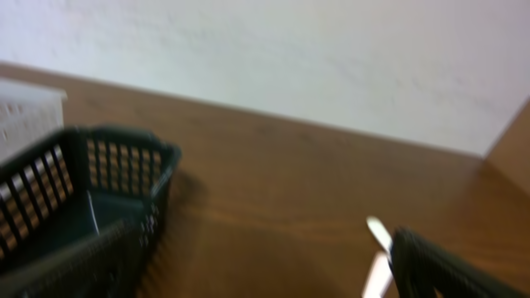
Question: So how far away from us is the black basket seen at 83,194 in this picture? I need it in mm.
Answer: about 308 millimetres

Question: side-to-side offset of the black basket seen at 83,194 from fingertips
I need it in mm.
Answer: left by 207 millimetres

